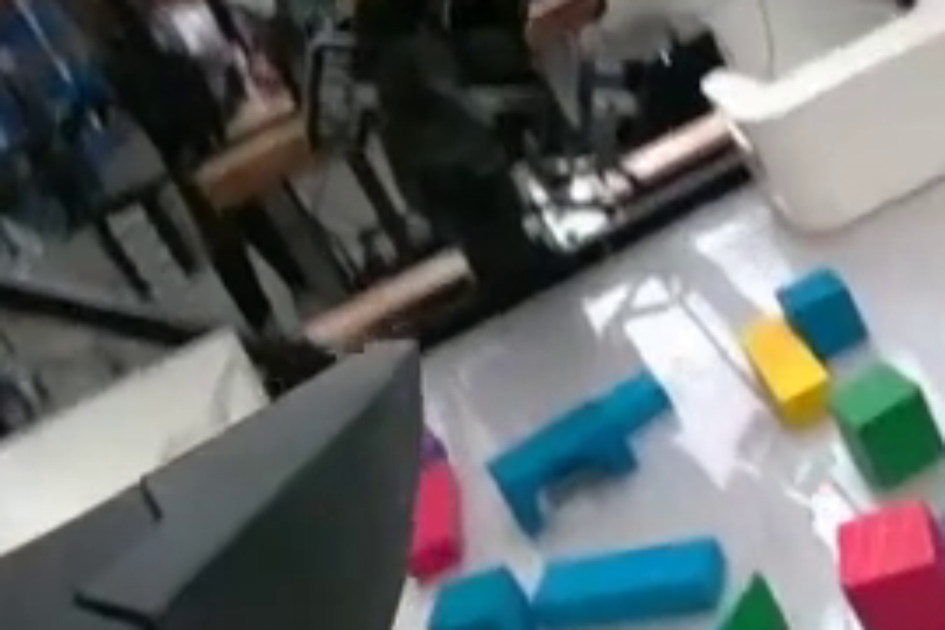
Q: How wide is the green block located at 890,439, so I know how far to open the claw? Give it in millimeters. Digits only.
A: 31
Q: Estimate the distance between the camera and the red block located at 901,568. Give it in millimeters. Digits only.
A: 327
Q: How long would a straight line from the red block located at 901,568 to the green block located at 890,439 be? Give it in millimeters. Digits only.
A: 101
